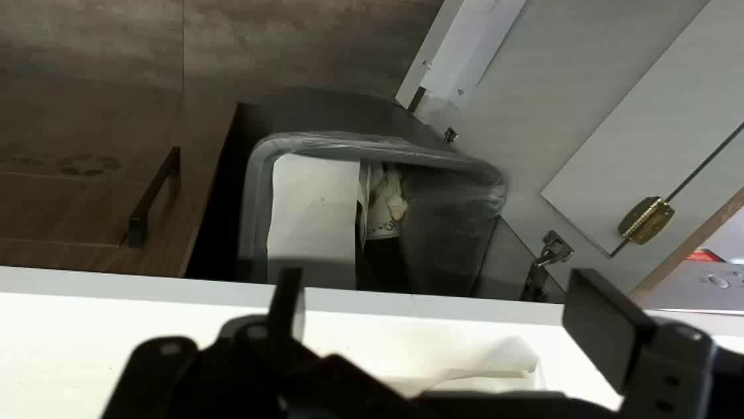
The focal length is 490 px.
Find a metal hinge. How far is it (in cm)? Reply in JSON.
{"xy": [646, 220], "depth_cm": 53.6}
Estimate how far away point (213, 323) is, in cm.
41.9
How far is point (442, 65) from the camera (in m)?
1.070
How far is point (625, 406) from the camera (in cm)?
8.4
